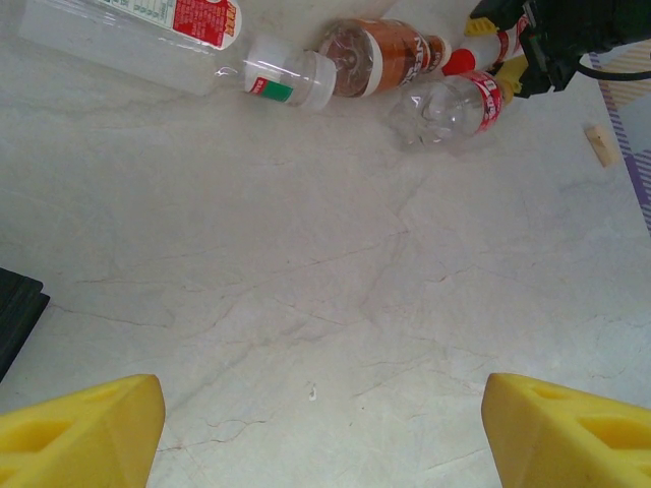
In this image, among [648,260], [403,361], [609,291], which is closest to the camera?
[403,361]

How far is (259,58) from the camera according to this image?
0.270 metres

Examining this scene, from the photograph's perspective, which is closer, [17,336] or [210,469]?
[17,336]

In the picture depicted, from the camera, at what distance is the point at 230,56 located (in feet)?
0.823

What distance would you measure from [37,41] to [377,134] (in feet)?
0.846

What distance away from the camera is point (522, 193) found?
1.482 ft

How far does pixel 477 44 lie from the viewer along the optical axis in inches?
16.37

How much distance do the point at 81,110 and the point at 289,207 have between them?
146mm

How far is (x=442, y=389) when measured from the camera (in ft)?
1.054

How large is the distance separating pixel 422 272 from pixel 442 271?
25mm

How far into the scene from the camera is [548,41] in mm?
369

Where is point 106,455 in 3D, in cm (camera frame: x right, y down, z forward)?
(-3.8, 3.7, 7.0)

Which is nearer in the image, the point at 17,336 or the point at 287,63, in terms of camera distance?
the point at 17,336

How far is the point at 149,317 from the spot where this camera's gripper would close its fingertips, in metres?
0.171

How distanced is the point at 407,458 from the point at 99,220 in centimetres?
26.3

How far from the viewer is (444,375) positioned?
1.069 ft

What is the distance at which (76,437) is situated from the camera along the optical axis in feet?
0.207

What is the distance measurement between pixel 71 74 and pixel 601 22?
412mm

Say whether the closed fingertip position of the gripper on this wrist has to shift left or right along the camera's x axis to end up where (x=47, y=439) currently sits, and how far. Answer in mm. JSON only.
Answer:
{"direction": "left", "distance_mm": 50}

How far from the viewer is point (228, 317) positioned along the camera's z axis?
0.833 feet

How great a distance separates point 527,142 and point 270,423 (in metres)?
0.443

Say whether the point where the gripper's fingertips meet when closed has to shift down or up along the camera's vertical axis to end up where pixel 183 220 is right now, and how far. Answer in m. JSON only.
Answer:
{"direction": "up", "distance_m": 0.051}

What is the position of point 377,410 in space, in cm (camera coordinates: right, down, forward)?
(4.2, 11.9, 28.8)

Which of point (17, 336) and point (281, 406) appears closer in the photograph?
point (17, 336)

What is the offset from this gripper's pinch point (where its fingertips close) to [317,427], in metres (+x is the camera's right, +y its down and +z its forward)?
(-0.002, 0.085, 0.170)

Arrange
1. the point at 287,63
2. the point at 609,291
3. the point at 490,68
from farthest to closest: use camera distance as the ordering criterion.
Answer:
the point at 609,291 > the point at 490,68 > the point at 287,63

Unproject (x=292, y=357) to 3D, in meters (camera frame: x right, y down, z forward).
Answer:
(-0.018, 0.075, 0.268)
